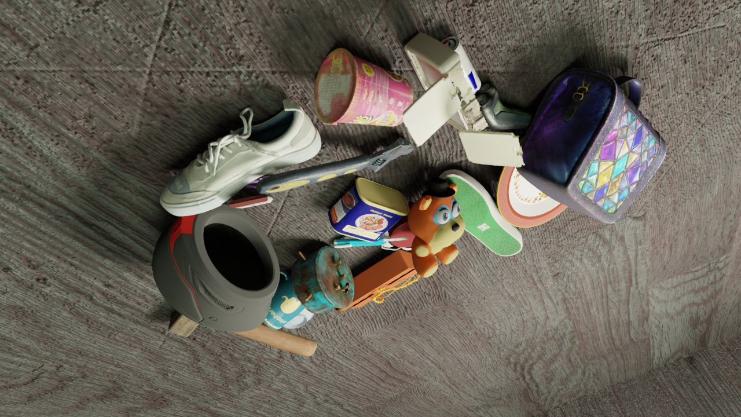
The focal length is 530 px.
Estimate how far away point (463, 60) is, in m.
0.734
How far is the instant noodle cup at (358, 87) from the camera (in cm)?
71.2
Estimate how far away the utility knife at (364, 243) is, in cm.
99.5
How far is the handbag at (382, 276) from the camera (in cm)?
112.4
